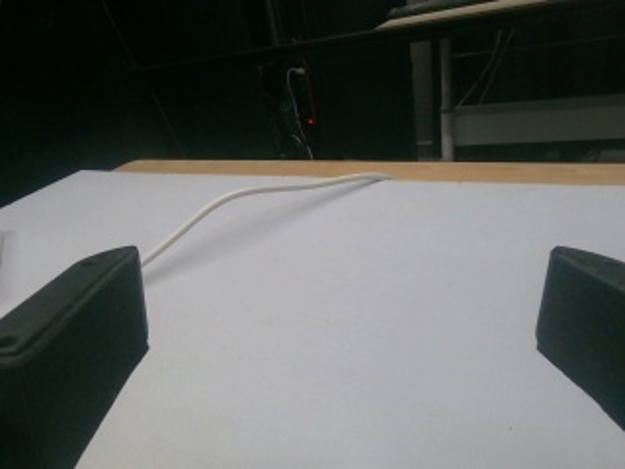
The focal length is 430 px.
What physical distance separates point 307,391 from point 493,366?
0.09 metres

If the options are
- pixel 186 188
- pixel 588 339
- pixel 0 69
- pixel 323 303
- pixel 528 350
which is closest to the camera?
pixel 588 339

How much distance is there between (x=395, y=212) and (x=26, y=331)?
335mm

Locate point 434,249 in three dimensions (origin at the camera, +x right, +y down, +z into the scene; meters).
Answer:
(0.088, 0.011, 0.312)

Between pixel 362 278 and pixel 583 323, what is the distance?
0.21 metres

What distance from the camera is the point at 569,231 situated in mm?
305

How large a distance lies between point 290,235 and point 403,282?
120mm

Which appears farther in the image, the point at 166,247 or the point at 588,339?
the point at 166,247

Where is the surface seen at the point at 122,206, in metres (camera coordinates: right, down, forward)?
(-0.231, -0.034, 0.505)

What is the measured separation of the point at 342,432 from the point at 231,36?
1.56 meters

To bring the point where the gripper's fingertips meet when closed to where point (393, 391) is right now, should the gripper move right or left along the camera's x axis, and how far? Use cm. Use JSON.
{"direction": "right", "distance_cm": 3.5}

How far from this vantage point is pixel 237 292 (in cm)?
30.2

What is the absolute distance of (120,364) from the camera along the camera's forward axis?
0.08 m

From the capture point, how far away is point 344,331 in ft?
0.82

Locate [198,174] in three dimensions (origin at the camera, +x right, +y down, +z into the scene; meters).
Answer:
(-0.153, -0.080, 0.562)

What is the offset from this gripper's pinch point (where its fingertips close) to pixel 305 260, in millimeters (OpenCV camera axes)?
(-9, 14, 215)

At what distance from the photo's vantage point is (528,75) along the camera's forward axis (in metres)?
1.87

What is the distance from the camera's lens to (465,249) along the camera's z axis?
305mm

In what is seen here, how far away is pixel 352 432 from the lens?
18.9cm

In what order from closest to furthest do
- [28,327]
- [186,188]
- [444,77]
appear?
[28,327] < [186,188] < [444,77]

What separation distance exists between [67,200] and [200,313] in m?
0.39

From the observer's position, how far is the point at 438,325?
24.2 centimetres

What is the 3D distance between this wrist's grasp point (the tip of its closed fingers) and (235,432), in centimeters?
12.8

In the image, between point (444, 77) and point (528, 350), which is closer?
point (528, 350)

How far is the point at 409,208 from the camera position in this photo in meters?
0.38

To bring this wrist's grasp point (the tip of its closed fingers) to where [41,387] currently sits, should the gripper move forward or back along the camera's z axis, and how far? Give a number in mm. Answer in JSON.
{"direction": "back", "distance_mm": 55}

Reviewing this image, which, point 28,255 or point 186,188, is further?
point 186,188
